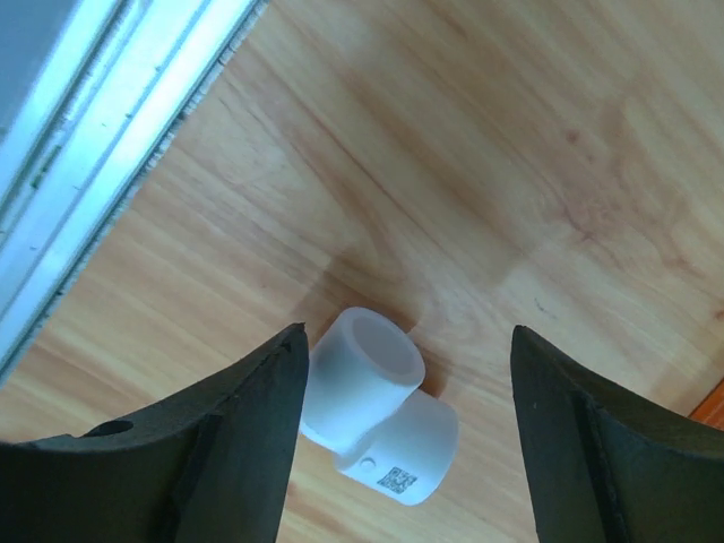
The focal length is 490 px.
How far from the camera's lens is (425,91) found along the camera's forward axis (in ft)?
0.449

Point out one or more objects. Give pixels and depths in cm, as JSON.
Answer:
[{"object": "fitting", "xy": [378, 405], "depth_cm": 14.8}, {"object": "metal frame rail", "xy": [61, 158], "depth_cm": 15.7}]

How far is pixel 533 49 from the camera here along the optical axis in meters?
0.129

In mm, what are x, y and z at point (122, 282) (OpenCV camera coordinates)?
(-81, 4, 175)

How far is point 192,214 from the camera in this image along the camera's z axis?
0.161 meters

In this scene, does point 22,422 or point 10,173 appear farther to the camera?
point 22,422

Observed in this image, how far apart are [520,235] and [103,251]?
13.7 centimetres

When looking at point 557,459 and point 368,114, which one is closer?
point 557,459

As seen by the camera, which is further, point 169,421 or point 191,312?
point 191,312

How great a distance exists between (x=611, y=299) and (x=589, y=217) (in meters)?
0.033

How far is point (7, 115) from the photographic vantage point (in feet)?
0.503

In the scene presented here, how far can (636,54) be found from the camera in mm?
127

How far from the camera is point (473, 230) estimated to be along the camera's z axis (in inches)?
6.10

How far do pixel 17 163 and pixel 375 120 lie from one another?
0.110 m

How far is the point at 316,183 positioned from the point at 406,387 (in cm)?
6.8

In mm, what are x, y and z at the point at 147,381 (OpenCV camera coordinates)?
(-81, 42, 195)

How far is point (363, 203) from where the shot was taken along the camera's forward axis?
154mm

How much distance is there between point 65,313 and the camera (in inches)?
7.19
